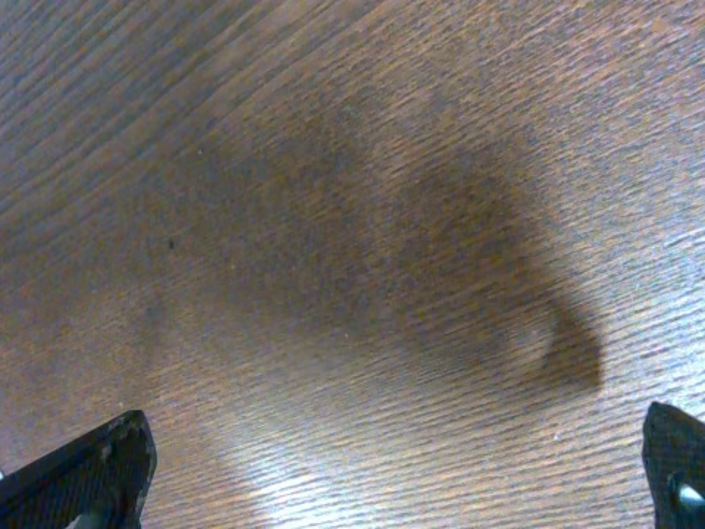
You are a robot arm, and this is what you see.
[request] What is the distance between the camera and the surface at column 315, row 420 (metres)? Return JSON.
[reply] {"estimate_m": 0.138}
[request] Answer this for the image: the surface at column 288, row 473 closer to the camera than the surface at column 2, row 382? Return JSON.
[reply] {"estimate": true}
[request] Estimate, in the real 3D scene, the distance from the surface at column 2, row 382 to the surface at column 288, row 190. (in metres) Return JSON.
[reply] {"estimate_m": 0.137}
